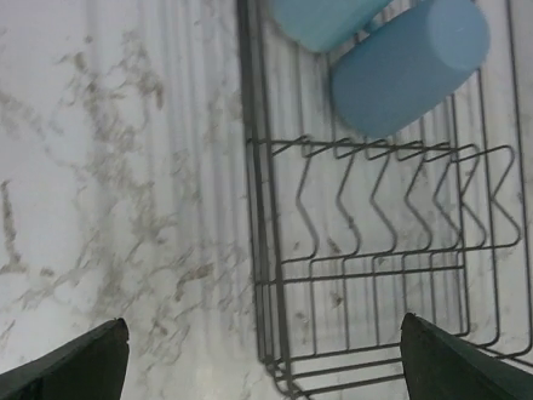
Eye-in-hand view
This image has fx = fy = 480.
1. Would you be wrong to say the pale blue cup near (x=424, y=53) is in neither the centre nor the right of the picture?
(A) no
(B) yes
B
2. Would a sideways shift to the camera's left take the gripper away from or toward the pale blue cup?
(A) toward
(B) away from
B
